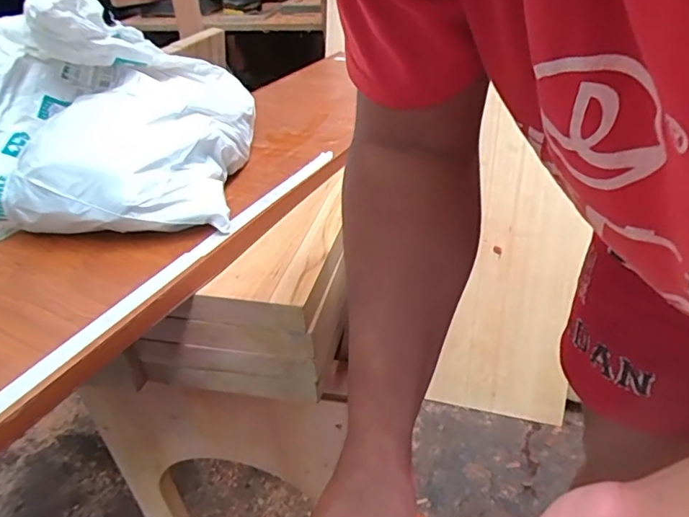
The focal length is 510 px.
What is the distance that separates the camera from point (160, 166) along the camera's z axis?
1.624 feet

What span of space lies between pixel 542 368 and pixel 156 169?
37.20 inches

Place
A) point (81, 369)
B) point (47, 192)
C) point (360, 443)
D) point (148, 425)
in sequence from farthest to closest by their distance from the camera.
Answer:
point (148, 425) → point (47, 192) → point (81, 369) → point (360, 443)

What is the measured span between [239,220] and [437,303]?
0.25 metres

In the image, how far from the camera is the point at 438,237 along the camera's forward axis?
1.173 ft

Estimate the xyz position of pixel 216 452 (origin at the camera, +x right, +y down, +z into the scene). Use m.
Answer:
(-0.170, 0.258, 0.681)

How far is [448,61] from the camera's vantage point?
0.28 metres

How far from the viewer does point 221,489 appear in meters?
1.08

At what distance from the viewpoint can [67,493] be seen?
3.517 ft

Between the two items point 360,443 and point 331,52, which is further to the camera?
point 331,52

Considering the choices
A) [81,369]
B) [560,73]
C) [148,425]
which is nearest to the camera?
[560,73]

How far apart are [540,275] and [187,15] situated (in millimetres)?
1089

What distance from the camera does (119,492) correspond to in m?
1.08

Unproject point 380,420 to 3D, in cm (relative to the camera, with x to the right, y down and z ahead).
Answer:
(2.4, 10.8, 34.1)

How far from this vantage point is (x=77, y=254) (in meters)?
0.50

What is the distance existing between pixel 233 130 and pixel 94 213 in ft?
0.60

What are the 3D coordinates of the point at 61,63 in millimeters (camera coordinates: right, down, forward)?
(-312, -215, 558)

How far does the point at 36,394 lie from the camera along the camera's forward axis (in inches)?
13.97

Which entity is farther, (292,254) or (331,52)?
(331,52)

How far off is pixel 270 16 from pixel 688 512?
1.60m

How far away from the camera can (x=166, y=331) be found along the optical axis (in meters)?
0.50

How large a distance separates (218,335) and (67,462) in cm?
92.5

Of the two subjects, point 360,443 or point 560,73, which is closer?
point 560,73
